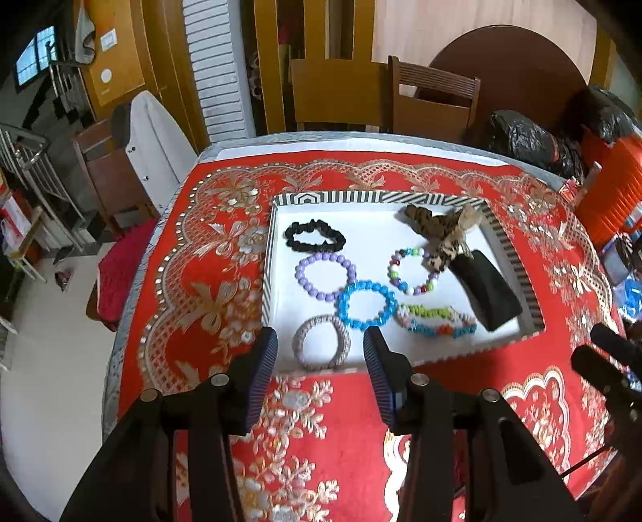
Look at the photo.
Of the two, point <393, 180> and point <397, 141>, the farther is point <397, 141>.
The vector from point <393, 180> to point <397, 141> has a length of 7in.
Point <180, 234> sits 13in from the camera.
Point <391, 445> is at a depth of 7in.
In this photo, of point <364, 392> and point <200, 318>, the one closer to the camera is point <364, 392>.
